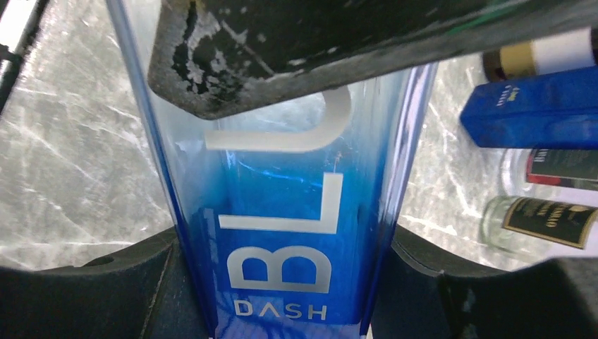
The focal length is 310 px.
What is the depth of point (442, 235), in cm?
36.9
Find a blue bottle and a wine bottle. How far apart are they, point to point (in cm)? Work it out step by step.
Blue bottle: pixel (534, 112), depth ~ 30.3 cm
Wine bottle: pixel (563, 52), depth ~ 31.1 cm
Gap in the image plane ~ 7.3 cm
Depth gap = 31.1 - 30.3 = 0.8 cm
Straight-line distance = sqrt(gap in the image plane**2 + depth gap**2) = sqrt(7.3**2 + 0.8**2) = 7.3 cm
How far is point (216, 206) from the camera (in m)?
0.072
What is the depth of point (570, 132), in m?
0.291
